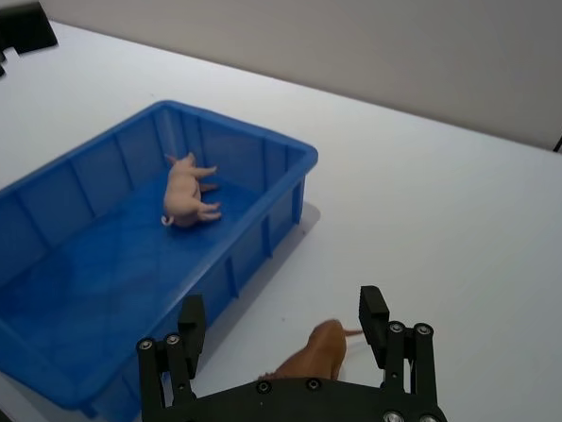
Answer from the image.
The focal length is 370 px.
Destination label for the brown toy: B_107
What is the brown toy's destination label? B_107
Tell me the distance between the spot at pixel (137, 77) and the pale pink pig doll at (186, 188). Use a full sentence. The direct distance between the spot at pixel (137, 77) and the pale pink pig doll at (186, 188) works out to 34.5 cm.
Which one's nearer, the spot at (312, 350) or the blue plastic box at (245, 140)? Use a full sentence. Between the spot at (312, 350) and the blue plastic box at (245, 140), the lens is nearest to the spot at (312, 350).
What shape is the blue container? Rectangular, with an open top.
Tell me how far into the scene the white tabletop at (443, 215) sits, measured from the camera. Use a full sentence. In this image, the depth of the white tabletop at (443, 215) is roughly 35.7 cm.
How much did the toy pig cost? Can't tell from the photo.
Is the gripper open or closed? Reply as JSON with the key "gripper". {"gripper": "open"}
